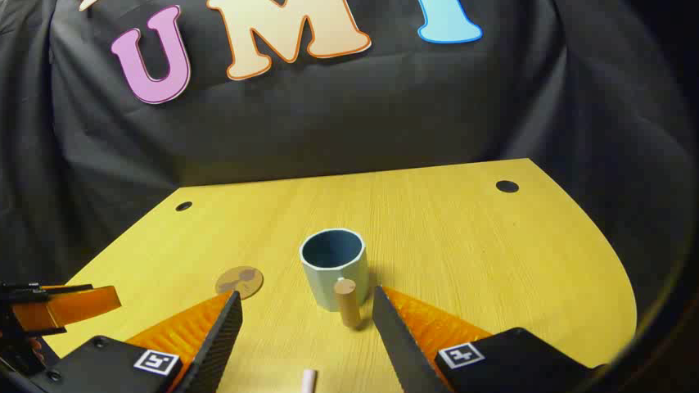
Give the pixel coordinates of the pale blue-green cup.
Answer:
(334, 267)

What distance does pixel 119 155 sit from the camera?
1.737ft

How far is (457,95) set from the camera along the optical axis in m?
0.552

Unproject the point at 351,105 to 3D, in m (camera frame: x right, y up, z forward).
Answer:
(0.010, 0.236, 0.569)

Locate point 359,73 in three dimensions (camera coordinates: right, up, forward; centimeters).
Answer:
(3.2, 30.8, 52.5)

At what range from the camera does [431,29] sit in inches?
18.23

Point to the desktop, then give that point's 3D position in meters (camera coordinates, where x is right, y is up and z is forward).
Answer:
(516, 273), at (0.241, -0.124, 0.298)

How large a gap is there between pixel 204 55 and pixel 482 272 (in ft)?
2.438

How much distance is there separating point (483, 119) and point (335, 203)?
447mm

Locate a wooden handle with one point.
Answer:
[346, 302]

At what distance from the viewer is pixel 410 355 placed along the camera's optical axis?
0.279ft

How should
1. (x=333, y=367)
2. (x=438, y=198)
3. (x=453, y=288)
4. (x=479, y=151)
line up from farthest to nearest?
(x=479, y=151) → (x=438, y=198) → (x=453, y=288) → (x=333, y=367)

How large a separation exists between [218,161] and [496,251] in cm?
68.9

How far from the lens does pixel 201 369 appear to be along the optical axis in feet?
0.205

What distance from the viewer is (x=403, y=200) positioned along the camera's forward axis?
1.732ft

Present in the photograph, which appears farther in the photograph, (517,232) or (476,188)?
(476,188)

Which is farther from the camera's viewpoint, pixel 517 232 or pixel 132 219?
pixel 132 219

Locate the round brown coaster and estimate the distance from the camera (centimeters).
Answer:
(239,281), 36.6 centimeters

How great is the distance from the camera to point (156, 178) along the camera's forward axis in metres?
0.633

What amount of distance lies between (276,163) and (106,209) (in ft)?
2.023

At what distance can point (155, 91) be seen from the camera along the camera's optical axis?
1.591 feet
